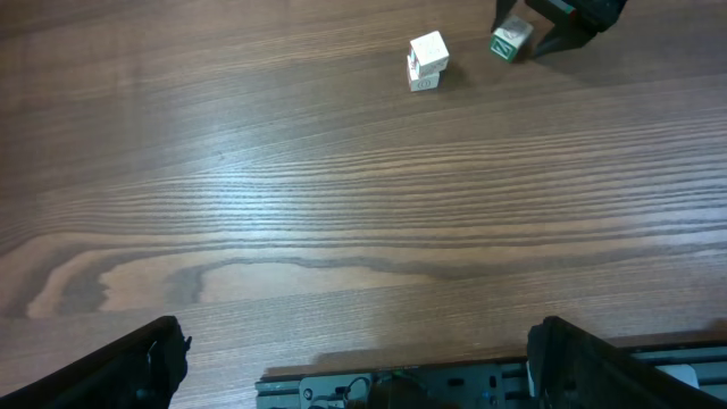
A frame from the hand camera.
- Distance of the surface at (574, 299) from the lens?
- About 37.6 centimeters.
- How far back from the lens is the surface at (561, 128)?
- About 39.8 centimeters.
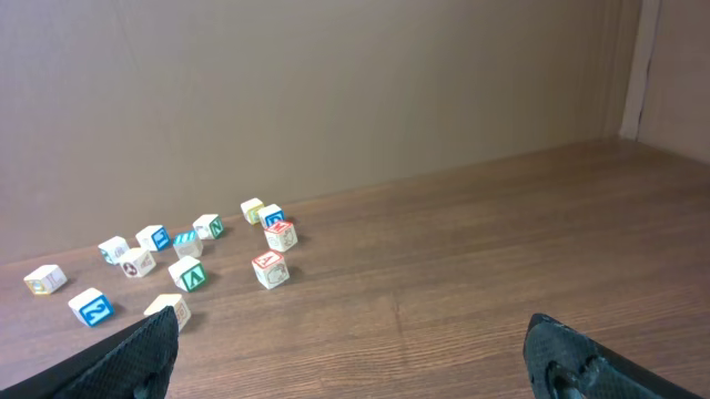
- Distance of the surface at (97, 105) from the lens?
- About 54.1 centimeters.
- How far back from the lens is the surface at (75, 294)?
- About 49.5 centimeters.
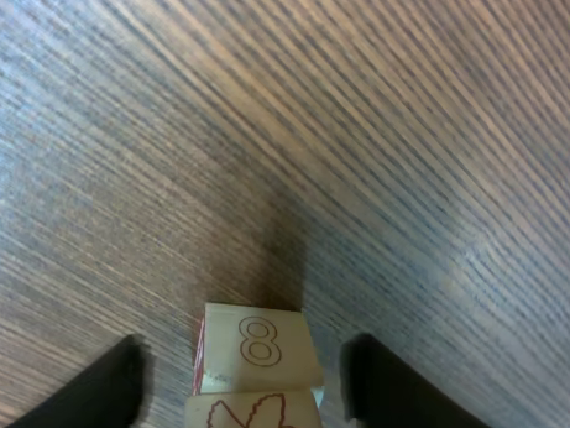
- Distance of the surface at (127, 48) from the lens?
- About 8.9 centimeters.
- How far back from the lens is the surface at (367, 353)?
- About 8.5 centimeters.
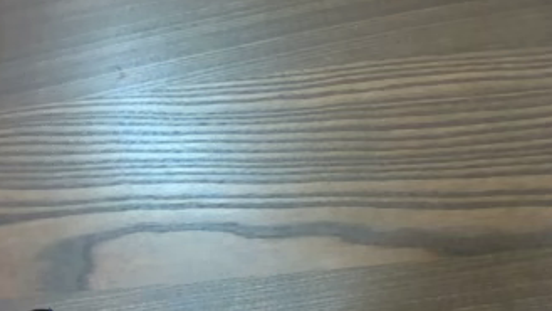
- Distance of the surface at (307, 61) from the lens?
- About 42.0 centimeters.
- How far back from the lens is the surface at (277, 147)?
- About 41.8 centimeters.
